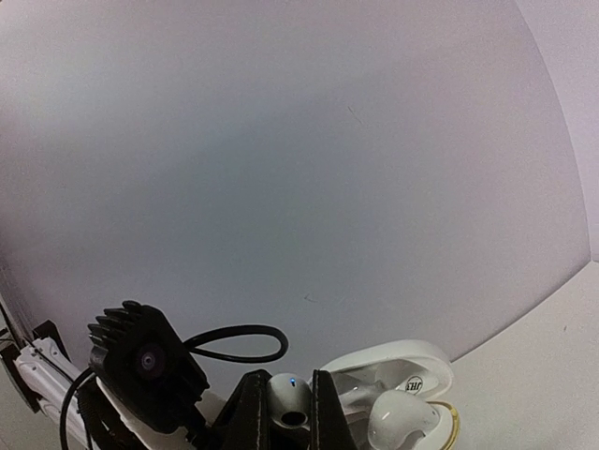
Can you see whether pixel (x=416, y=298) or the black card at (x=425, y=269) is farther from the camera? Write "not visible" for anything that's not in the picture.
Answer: not visible
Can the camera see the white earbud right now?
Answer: Yes
